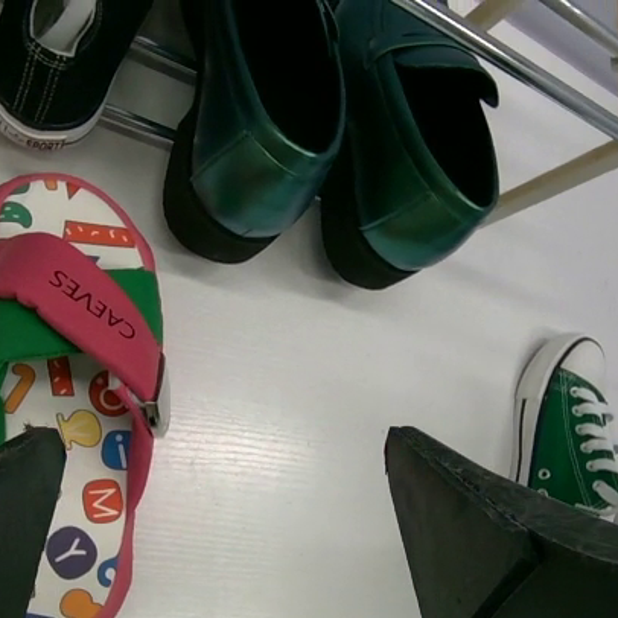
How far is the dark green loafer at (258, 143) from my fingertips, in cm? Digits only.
18.9
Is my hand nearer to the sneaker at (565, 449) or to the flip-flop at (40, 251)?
flip-flop
